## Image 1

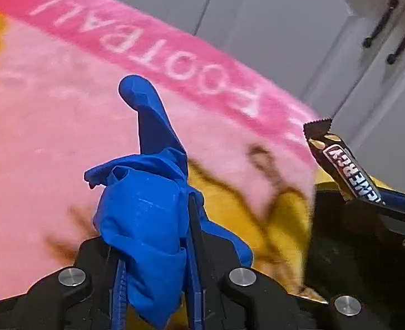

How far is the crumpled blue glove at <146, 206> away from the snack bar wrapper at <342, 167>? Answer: around 11.6 centimeters
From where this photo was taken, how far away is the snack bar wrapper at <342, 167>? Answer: around 16.7 centimeters
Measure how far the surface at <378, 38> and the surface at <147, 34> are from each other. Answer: around 54.6 centimeters
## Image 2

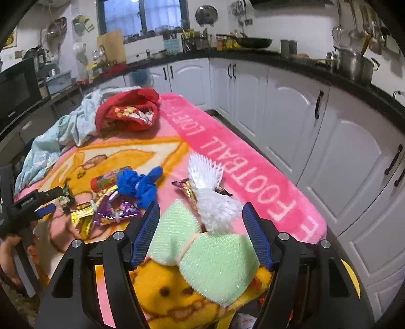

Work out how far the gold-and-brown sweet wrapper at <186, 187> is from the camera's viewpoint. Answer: around 22.9 centimeters
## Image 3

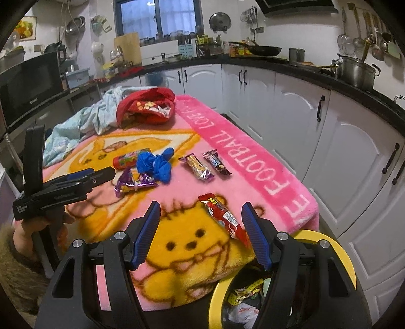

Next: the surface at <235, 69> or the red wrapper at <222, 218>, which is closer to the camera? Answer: the red wrapper at <222, 218>
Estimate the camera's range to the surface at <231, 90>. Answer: around 134.3 centimeters
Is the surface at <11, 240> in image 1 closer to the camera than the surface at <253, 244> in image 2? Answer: no
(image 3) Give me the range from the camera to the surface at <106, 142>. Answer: around 44.5 centimeters
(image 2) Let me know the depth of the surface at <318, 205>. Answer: around 61.4 centimeters
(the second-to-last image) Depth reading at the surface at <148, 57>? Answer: around 146.8 centimeters
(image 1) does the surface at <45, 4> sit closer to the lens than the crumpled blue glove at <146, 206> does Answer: no
